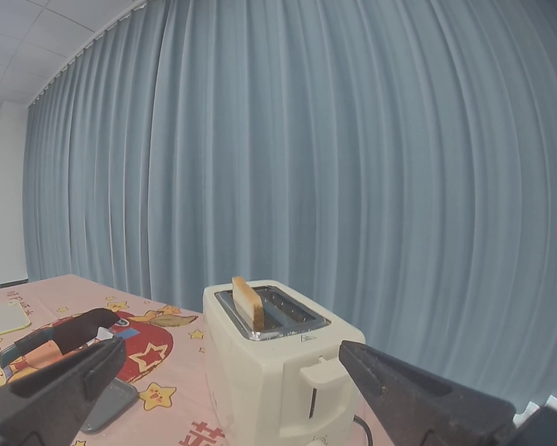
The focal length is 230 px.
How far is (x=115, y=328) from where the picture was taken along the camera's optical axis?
1.368 feet

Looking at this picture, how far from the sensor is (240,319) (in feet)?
0.77

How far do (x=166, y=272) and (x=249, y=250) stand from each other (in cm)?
56.5

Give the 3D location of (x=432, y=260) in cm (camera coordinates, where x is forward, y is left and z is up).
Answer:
(84.1, -62.3, -14.2)

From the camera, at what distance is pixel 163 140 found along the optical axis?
1.17m

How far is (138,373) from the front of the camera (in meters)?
0.29

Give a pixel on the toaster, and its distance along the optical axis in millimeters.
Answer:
[278,385], 153 millimeters

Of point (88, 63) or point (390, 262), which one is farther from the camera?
point (88, 63)

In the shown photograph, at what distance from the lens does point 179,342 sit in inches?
16.22

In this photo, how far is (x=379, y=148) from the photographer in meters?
0.90

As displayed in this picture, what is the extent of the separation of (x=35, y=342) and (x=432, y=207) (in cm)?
123.0

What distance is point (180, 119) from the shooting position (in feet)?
3.67

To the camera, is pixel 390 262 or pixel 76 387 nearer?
pixel 76 387

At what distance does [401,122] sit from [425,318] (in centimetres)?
80.9

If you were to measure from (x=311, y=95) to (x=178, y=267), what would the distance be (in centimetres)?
111.6

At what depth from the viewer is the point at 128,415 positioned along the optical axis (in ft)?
0.66

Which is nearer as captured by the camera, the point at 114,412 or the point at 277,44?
the point at 114,412

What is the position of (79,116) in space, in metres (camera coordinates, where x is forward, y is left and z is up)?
(1.476, 1.774, 1.022)
